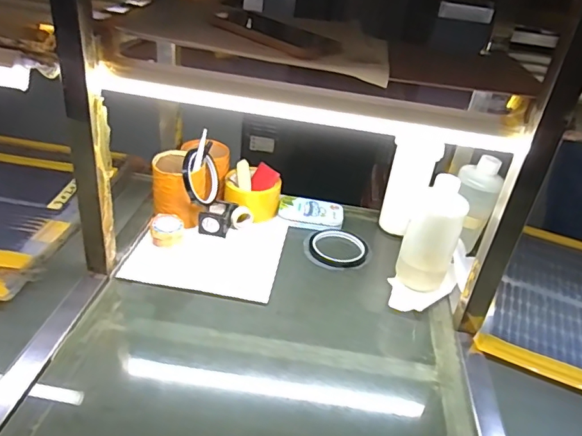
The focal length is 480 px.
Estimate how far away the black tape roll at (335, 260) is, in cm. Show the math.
Edge pixels: (308, 240), (366, 257)
Actual size ≈ 9.5 cm
Size in the image = √((366 - 308)² + (257 - 240)²) = 60 px
Depth = focal length × actual size / size in the image = 480 × 9.5 / 60 = 76.0 cm
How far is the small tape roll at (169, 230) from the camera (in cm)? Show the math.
Edge pixels: (149, 229), (184, 229)
Actual size ≈ 5.3 cm
Size in the image = 184 - 149 = 35 px
Depth = focal length × actual size / size in the image = 480 × 5.3 / 35 = 72.7 cm
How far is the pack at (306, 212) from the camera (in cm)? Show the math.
Edge pixels: (278, 209), (343, 219)
Actual size ≈ 11.2 cm
Size in the image = √((343 - 278)² + (219 - 209)²) = 66 px
Depth = focal length × actual size / size in the image = 480 × 11.2 / 66 = 81.5 cm
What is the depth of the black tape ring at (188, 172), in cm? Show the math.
Edge pixels: (195, 148), (205, 206)
Actual size ≈ 9.1 cm
Size in the image = √((205 - 195)² + (206 - 148)²) = 59 px
Depth = focal length × actual size / size in the image = 480 × 9.1 / 59 = 74.0 cm
